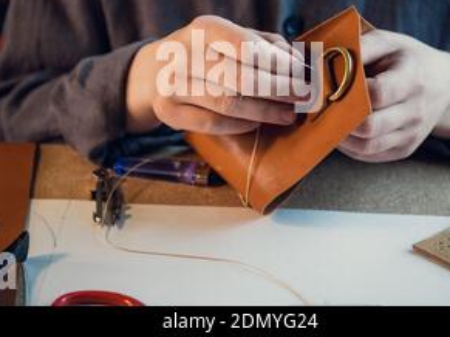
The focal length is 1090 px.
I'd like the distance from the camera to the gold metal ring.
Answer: 78.9cm.
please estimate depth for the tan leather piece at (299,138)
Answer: 83.2cm.
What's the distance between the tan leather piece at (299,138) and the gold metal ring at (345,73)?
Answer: 7.3cm.
